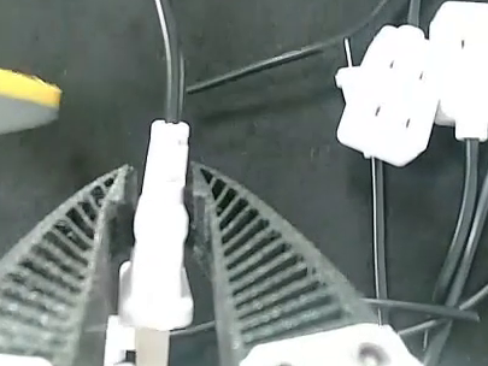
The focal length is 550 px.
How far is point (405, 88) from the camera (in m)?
0.207
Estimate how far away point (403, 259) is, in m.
0.220
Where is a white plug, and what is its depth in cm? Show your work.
Pixel: (474, 36)
Edges: (472, 2), (475, 138)
Apparent span = sqrt((475 - 472)^2 + (138 - 2)^2) = 136 px
Real span ≈ 5.7 cm
Distance from the camera = focal length * real span / apparent span = 550 * 5.7 / 136 = 23.1 cm
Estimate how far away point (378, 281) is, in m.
0.216
